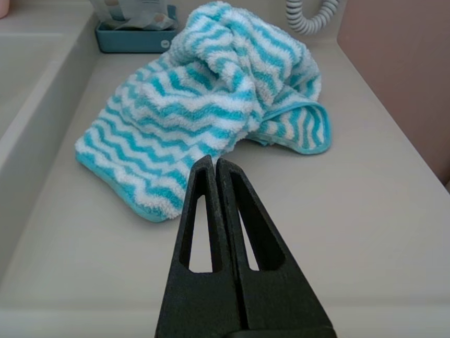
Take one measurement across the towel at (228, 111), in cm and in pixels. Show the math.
Real span ≈ 20.7 cm
Endpoints: (132, 209), (298, 41)
Span in the image = √((298 - 132)² + (209 - 41)²) = 236 px
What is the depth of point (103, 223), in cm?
27.8
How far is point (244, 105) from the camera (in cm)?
25.6
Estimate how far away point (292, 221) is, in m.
0.28
